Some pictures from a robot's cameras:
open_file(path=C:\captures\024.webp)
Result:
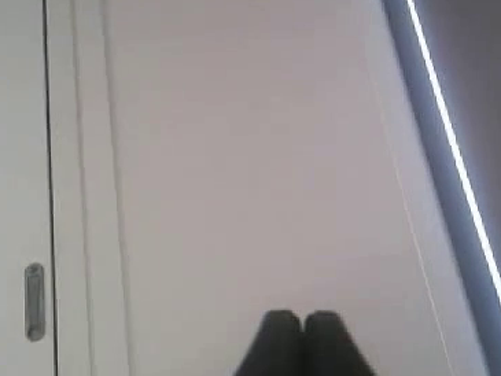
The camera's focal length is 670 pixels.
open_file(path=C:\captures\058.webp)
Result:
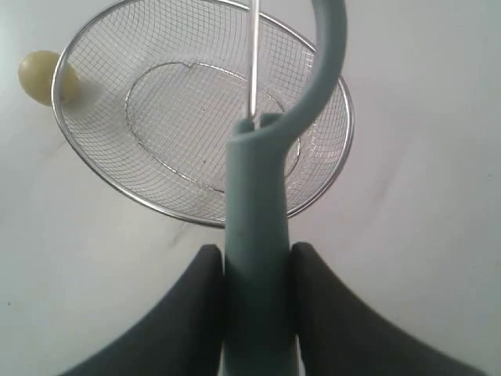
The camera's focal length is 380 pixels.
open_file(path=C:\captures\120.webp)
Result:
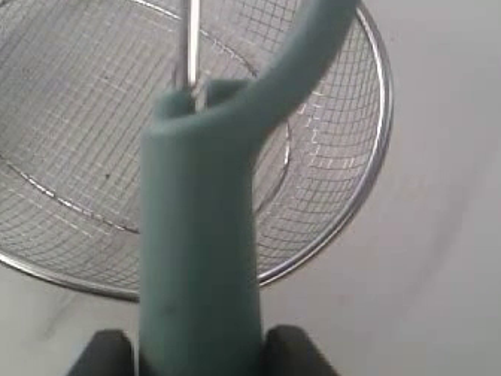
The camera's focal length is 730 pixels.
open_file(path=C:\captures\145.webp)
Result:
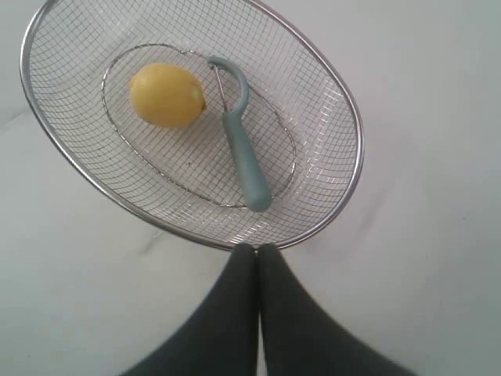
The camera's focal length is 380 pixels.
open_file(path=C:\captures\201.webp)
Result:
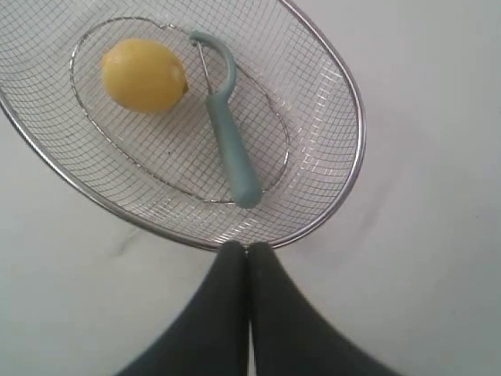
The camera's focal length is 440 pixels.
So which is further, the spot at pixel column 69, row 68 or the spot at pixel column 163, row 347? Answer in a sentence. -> For the spot at pixel column 69, row 68 versus the spot at pixel column 163, row 347, the deeper object is the spot at pixel column 69, row 68.
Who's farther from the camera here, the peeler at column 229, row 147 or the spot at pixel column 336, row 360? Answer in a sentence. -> Between the peeler at column 229, row 147 and the spot at pixel column 336, row 360, the greater distance from the camera belongs to the peeler at column 229, row 147.
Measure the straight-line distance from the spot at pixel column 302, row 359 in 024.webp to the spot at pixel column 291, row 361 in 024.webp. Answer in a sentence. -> Measured in 3D, the distance from the spot at pixel column 302, row 359 in 024.webp to the spot at pixel column 291, row 361 in 024.webp is 0.1 in.
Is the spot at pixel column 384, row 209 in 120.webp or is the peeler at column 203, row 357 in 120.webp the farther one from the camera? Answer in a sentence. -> Of the two, the spot at pixel column 384, row 209 in 120.webp and the peeler at column 203, row 357 in 120.webp, the farther is the spot at pixel column 384, row 209 in 120.webp.
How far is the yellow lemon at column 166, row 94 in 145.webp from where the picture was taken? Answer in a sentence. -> Seen from the camera, the yellow lemon at column 166, row 94 in 145.webp lies at a depth of 12.7 in.
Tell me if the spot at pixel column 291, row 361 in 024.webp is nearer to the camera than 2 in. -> No.
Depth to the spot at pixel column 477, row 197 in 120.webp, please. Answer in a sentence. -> The spot at pixel column 477, row 197 in 120.webp sits 15.3 in from the camera.
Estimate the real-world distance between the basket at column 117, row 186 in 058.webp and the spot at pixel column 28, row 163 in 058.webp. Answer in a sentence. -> In the real scene, the basket at column 117, row 186 in 058.webp and the spot at pixel column 28, row 163 in 058.webp are separated by 6.7 in, point to point.
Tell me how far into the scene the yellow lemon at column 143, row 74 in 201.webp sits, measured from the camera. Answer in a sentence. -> The camera sees the yellow lemon at column 143, row 74 in 201.webp at a depth of 12.6 in.
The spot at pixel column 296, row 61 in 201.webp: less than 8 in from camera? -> No.
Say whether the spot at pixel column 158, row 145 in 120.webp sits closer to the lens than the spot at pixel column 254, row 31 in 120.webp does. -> Yes.
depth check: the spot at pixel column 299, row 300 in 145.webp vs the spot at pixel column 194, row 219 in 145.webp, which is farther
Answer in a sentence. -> Of the spot at pixel column 299, row 300 in 145.webp and the spot at pixel column 194, row 219 in 145.webp, the one sitting further away is the spot at pixel column 194, row 219 in 145.webp.
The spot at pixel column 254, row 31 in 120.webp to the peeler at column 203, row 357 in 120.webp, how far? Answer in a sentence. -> Measured point to point, the spot at pixel column 254, row 31 in 120.webp and the peeler at column 203, row 357 in 120.webp are 13.0 in apart.
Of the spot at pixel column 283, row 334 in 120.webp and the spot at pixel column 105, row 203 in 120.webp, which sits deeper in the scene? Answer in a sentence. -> Between the spot at pixel column 283, row 334 in 120.webp and the spot at pixel column 105, row 203 in 120.webp, the one lying at greater depth is the spot at pixel column 105, row 203 in 120.webp.
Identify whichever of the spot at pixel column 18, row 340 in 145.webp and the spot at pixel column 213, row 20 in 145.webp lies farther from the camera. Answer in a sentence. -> Of the spot at pixel column 18, row 340 in 145.webp and the spot at pixel column 213, row 20 in 145.webp, the one with the larger depth is the spot at pixel column 213, row 20 in 145.webp.
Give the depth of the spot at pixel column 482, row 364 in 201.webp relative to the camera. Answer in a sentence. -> The image puts the spot at pixel column 482, row 364 in 201.webp at a depth of 14.3 in.
